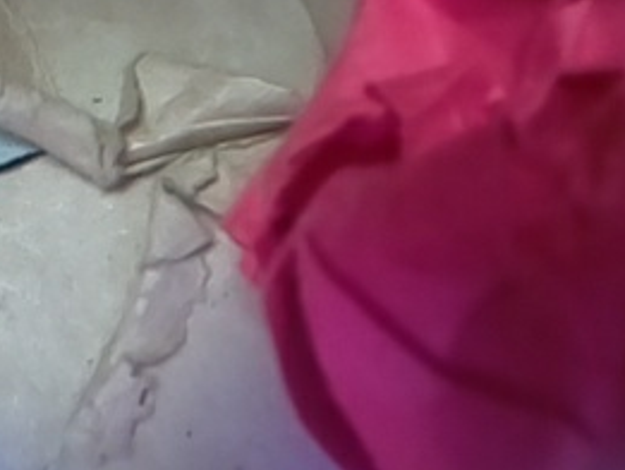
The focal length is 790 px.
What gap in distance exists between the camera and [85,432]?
0.07m

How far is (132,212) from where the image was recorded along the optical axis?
0.245 ft

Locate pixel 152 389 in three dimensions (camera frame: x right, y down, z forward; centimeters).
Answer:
(-1.4, 1.4, 7.1)

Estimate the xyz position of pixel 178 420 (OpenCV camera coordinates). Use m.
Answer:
(-0.012, 0.017, 0.071)

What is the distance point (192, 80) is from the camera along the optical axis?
0.08 meters

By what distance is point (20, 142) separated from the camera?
0.07 m

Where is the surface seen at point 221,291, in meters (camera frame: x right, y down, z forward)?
(-0.008, 0.005, 0.074)

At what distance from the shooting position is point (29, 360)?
70mm

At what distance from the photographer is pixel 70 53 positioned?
0.248ft

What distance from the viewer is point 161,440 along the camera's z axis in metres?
0.07

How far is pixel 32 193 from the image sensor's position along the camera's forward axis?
73 mm

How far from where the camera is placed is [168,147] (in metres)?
0.07
